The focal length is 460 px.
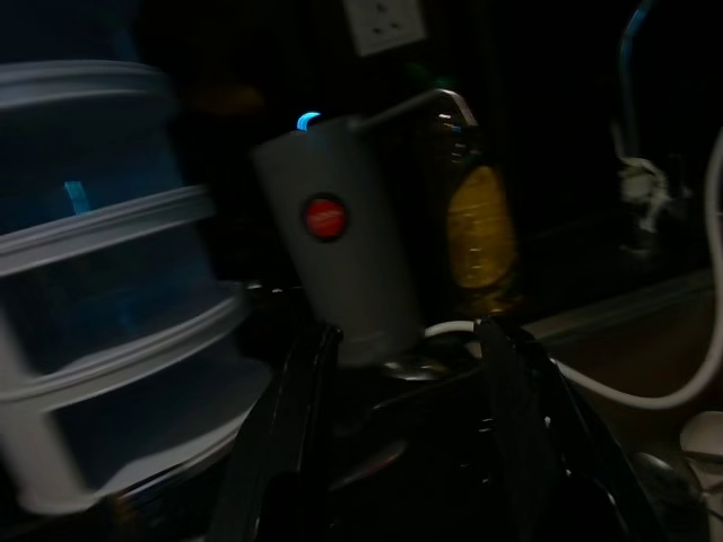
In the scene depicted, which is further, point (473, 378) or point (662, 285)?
point (662, 285)

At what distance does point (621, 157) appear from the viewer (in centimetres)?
53.0

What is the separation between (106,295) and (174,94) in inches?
8.38

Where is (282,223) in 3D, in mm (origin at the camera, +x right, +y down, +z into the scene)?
(-81, -46, 446)

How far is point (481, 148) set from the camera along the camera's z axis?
19.41 inches

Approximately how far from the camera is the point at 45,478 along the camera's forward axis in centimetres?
33.9

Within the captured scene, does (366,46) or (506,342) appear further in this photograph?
(366,46)

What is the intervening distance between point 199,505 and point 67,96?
0.295 meters

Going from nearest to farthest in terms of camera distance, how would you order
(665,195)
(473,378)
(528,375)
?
(528,375) → (473,378) → (665,195)

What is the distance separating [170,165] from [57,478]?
300 millimetres

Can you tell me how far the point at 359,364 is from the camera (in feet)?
1.526

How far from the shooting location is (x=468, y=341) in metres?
0.485

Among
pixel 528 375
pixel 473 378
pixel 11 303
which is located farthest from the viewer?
pixel 473 378

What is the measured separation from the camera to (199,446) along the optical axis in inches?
14.62

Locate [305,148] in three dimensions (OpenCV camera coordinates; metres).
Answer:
(-0.055, -0.110, 0.413)

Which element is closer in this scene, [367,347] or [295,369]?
[295,369]

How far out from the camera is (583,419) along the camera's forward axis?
72mm

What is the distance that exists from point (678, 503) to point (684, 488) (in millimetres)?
18

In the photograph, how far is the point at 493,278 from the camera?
20.59 inches

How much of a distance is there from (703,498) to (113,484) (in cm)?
53.4

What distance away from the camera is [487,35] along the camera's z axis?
526mm

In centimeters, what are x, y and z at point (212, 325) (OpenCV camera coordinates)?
(-12.6, 4.5, 37.5)

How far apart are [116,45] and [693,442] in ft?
2.318
